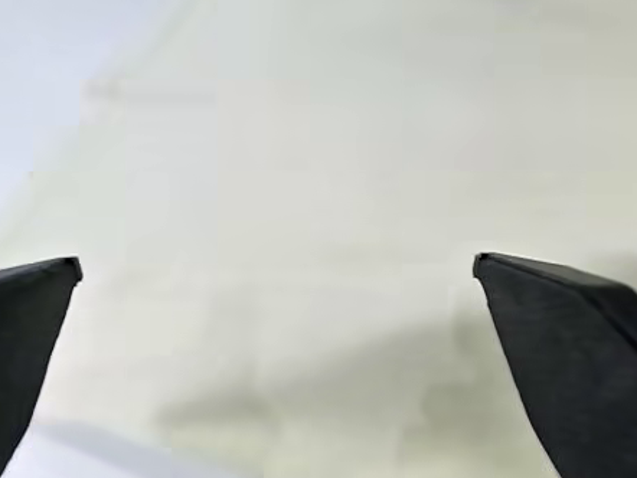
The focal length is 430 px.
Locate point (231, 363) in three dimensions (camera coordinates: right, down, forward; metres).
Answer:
(-0.028, 0.040, 0.136)

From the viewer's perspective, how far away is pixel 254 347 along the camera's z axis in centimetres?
13.7

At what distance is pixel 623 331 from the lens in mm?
59

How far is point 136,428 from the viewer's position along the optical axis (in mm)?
131

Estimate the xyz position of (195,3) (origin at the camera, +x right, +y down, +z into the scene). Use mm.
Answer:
(-78, -149, 283)

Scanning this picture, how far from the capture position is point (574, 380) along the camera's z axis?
67 millimetres

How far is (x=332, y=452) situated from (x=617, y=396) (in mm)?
77

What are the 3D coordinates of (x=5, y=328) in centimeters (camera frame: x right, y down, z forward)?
(-5.4, 1.6, 7.3)

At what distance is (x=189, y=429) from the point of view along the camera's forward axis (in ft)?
0.419

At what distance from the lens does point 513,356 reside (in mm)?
85

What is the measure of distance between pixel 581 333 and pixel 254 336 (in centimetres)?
9.7

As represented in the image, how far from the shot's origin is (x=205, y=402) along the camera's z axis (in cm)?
13.1

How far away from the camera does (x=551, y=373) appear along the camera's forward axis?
0.239ft

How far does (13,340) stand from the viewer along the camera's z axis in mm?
75

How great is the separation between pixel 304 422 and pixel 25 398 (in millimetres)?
70

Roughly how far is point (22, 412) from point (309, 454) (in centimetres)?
7.1
